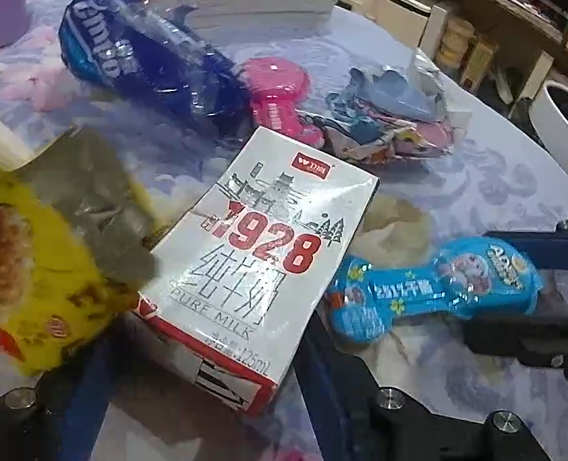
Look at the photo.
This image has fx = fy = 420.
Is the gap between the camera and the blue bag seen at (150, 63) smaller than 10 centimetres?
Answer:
No.
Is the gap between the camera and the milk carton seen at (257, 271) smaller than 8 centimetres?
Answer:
No.
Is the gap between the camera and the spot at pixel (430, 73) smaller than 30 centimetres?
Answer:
Yes.
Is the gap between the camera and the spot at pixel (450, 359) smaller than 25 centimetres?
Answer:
Yes.
